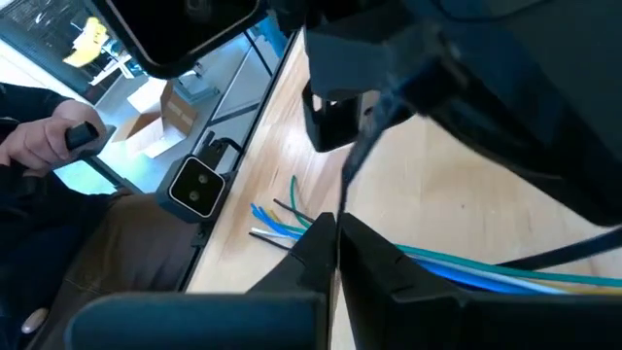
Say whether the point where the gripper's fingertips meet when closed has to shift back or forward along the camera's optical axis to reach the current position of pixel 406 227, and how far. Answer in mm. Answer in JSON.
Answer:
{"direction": "forward", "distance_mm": 62}

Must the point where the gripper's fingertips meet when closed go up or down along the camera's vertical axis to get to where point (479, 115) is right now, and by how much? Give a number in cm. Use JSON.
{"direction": "up", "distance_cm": 2.8}

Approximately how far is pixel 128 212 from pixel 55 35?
3680 millimetres

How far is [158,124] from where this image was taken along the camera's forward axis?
2.380 meters

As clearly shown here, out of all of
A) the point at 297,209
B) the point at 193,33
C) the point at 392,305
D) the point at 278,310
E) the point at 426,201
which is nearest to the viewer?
the point at 278,310

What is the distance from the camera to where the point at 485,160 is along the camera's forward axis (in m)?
0.167

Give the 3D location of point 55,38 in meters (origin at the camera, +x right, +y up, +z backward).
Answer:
(-2.555, 1.362, -3.139)

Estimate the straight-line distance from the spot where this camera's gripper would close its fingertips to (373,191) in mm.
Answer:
95

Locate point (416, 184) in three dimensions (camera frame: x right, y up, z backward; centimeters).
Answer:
(6.2, -0.6, -18.4)

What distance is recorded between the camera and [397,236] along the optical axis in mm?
171

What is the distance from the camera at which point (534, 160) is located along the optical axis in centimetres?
4.6

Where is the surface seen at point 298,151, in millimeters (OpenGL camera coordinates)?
(-10, 20, -272)

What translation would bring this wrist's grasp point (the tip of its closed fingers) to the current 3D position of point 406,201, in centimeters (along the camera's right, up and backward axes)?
(4.5, 0.3, -7.2)

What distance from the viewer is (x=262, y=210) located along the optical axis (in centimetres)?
25.2

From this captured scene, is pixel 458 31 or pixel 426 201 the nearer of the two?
pixel 458 31

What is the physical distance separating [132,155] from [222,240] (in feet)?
9.032

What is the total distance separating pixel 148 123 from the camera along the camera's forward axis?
8.021 ft

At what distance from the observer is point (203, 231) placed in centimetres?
27.8

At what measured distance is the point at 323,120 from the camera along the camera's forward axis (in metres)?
0.152

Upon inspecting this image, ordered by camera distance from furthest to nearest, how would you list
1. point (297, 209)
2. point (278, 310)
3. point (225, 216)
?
point (225, 216), point (297, 209), point (278, 310)

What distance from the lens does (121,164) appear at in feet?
8.939

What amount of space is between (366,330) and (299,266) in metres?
0.025

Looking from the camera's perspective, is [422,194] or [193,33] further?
[422,194]

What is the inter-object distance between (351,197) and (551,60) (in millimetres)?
170

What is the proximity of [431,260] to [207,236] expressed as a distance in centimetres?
19.2

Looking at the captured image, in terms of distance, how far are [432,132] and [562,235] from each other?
0.091 meters

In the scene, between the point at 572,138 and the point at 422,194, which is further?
the point at 422,194
